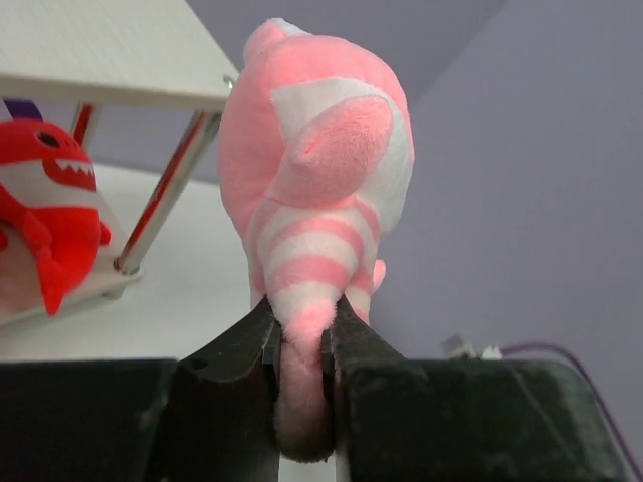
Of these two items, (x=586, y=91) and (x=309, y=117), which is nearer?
(x=309, y=117)

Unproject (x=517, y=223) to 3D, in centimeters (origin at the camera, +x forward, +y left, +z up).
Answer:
(62.4, -30.9, 3.7)

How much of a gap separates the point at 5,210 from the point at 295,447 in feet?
1.41

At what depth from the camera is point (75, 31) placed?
0.777 feet

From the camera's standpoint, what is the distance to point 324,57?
5.51 inches

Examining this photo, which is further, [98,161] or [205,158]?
[205,158]

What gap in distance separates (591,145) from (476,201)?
182mm

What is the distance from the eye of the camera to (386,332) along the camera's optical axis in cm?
79.4

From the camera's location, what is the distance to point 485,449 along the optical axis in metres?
0.03

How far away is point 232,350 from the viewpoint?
0.08 m

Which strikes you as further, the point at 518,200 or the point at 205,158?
the point at 205,158

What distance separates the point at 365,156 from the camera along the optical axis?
0.12 m

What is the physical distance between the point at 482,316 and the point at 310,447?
634mm

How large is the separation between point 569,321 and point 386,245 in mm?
352

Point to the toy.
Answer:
[316, 192]

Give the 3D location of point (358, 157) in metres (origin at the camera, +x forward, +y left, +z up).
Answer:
(0.115, -0.010, 0.026)

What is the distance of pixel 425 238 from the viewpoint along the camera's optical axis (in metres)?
0.74

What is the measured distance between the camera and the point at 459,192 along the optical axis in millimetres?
700
